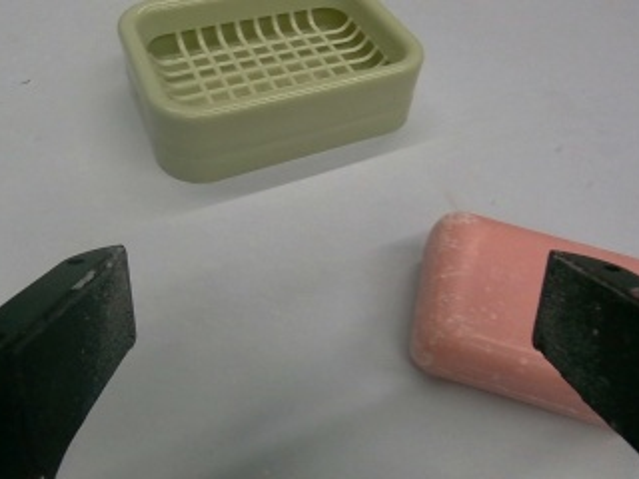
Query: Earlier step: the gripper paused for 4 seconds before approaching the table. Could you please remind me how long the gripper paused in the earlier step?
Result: 4 seconds
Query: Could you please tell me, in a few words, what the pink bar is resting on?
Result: On a white surface
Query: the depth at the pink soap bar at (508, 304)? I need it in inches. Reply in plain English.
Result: That's 5.2 in.
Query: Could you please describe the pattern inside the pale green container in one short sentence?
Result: It has an open grid of crossing bars.
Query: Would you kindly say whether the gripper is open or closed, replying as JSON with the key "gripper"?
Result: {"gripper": "open"}
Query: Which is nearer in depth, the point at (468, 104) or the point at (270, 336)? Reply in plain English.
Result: The point at (270, 336), it seems.
